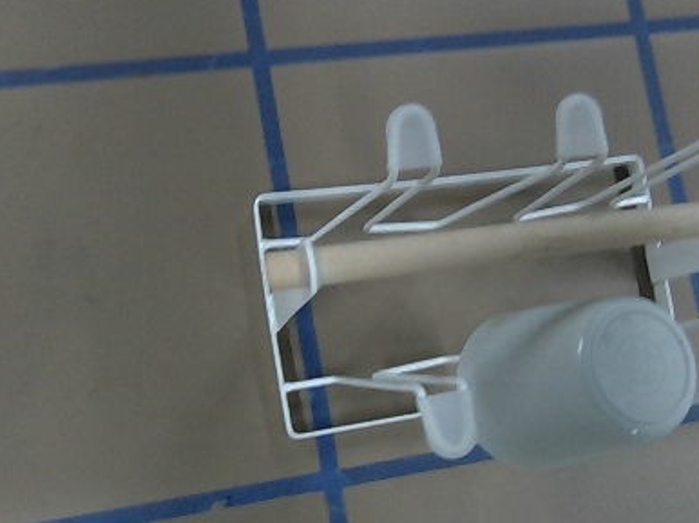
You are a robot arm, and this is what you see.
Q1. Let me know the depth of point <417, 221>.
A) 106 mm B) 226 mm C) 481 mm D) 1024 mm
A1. C

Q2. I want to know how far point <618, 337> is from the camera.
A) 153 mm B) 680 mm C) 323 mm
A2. C

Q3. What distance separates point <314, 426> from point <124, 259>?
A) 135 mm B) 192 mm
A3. A

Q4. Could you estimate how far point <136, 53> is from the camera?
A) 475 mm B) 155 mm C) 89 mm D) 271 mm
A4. A

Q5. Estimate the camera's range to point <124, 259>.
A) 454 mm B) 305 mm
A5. A

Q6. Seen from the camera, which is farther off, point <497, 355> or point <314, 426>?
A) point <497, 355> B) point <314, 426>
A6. B

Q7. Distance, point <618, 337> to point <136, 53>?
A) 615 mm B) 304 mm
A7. B

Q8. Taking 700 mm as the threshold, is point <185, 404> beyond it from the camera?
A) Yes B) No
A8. B

